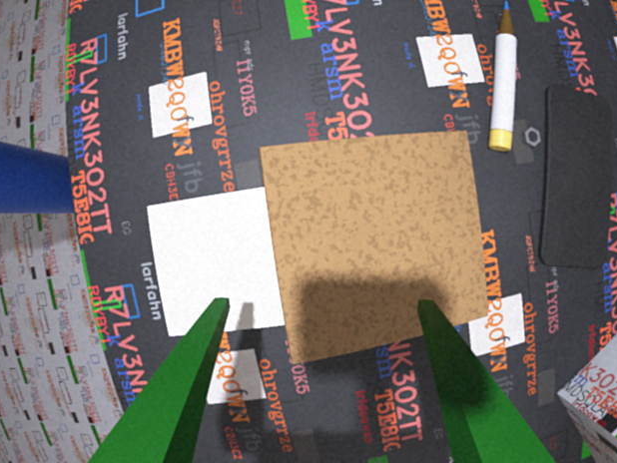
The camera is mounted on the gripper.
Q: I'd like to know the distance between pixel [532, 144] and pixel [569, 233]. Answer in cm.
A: 7.5 cm
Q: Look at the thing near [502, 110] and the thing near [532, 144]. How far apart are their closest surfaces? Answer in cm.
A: 1.3 cm
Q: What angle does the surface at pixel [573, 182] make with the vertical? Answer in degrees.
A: 90°
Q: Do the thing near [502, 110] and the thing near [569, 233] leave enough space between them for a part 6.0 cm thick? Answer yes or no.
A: no
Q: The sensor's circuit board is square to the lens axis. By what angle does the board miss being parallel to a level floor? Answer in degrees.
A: 3°
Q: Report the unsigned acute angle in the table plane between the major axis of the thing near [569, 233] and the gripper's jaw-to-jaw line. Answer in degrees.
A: 85°
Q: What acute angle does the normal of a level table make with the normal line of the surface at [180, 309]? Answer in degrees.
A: 0°
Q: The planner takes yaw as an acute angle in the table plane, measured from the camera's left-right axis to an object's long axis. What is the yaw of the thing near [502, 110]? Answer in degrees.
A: 81°
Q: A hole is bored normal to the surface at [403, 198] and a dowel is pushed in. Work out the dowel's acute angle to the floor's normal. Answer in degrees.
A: 12°
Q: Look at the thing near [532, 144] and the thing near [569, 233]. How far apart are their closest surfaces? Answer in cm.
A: 0.7 cm
